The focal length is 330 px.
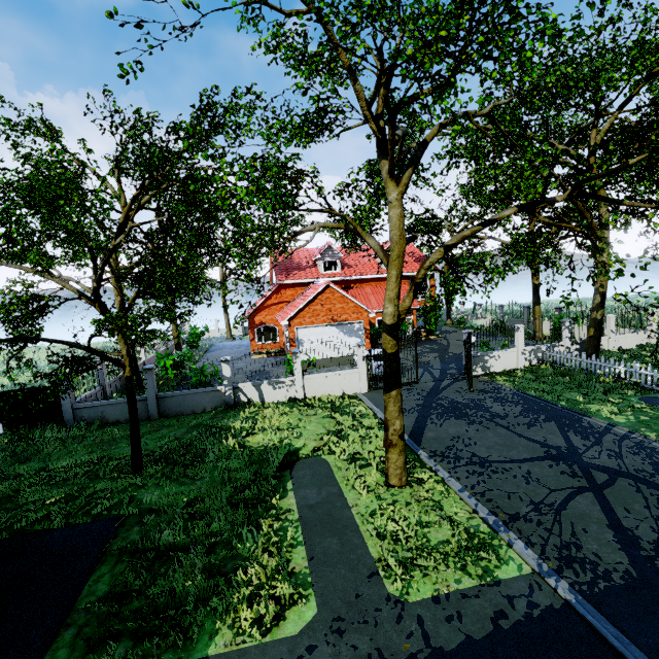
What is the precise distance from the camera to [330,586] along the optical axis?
5887mm

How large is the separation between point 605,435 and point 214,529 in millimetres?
12180

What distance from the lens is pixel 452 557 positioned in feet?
21.0

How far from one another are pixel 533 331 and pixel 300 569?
2765 centimetres

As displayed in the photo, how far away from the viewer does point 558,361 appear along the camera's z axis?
18.4 m

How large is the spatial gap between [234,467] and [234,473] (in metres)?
0.16

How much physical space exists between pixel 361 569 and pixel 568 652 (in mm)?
3170

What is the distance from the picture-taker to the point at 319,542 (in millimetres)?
6938

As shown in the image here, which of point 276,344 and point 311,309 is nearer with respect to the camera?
point 311,309

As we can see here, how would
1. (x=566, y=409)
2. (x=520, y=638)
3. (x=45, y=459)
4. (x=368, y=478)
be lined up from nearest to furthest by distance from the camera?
(x=520, y=638), (x=368, y=478), (x=45, y=459), (x=566, y=409)

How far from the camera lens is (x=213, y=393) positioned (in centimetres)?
1536

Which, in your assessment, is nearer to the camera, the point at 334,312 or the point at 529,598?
the point at 529,598

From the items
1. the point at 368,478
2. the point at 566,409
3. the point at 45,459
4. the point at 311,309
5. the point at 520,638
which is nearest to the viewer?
the point at 520,638

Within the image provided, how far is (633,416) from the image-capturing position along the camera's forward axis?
11.9 m

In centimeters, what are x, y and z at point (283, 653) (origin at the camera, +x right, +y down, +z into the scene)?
(-67, 474, 482)

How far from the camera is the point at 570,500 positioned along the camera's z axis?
25.6 feet

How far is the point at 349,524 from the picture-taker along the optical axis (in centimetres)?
739

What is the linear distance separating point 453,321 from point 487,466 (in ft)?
114

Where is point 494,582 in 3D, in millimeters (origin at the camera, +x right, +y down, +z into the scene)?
(2919, 4465, 5820)

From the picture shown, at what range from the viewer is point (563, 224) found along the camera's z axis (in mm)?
7227

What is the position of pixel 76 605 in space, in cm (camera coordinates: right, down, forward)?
(-439, 480, 572)

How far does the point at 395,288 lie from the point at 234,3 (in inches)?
244

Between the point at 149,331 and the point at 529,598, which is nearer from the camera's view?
the point at 529,598
